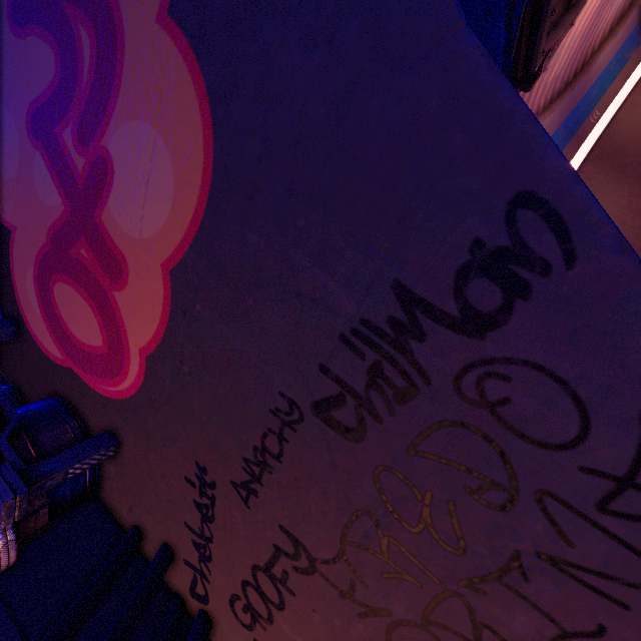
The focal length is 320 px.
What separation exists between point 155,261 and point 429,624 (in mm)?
3184

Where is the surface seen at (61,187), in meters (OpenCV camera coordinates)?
(-2.48, -1.27, 3.07)

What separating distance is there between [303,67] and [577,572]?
2954 mm

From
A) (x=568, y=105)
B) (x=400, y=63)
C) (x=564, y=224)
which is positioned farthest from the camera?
(x=568, y=105)

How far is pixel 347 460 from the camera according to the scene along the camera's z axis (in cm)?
208

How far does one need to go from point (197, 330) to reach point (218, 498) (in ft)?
4.86

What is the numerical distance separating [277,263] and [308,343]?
0.55 metres

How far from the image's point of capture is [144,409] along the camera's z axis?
3057 millimetres

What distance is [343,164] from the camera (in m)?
1.76

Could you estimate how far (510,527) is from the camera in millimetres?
1675

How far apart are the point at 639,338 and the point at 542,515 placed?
962mm

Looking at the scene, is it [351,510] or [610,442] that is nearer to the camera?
[610,442]

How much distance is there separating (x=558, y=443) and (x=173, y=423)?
111 inches

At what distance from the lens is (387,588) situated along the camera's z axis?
6.91ft

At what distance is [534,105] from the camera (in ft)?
56.4

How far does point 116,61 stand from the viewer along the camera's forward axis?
243cm

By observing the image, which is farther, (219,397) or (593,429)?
(219,397)

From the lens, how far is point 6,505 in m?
2.51

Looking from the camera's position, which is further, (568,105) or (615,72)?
(615,72)

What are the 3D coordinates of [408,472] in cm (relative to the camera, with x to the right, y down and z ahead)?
(52, 90, 189)

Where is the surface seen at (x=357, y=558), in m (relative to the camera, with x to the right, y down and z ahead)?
(0.25, 1.62, 2.18)

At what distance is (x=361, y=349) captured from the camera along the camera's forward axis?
1897 mm

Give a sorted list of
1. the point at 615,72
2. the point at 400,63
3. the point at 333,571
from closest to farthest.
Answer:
1. the point at 400,63
2. the point at 333,571
3. the point at 615,72
